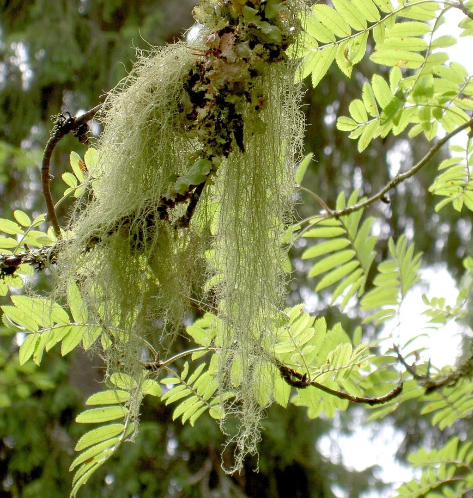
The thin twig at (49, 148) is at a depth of 74.6 cm.
